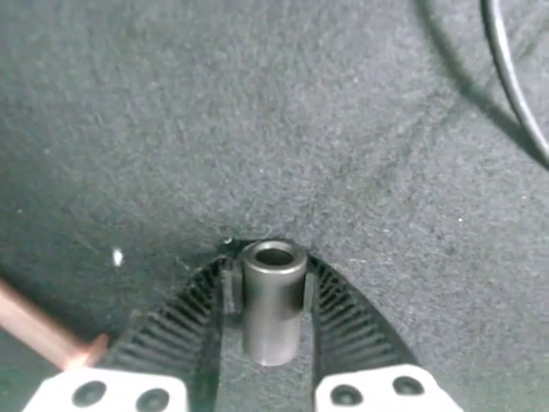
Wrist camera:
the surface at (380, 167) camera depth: 11.6 cm
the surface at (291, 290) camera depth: 11.6 cm
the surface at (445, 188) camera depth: 12.0 cm
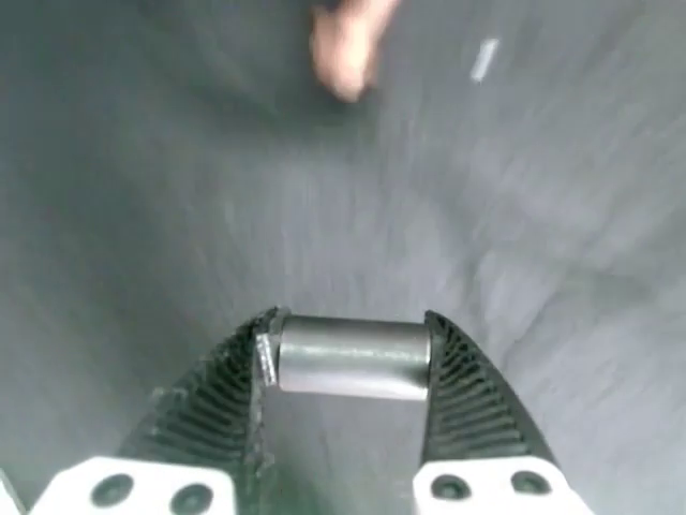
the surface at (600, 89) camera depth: 15.9 cm
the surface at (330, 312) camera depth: 19.9 cm
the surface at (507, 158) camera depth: 16.9 cm
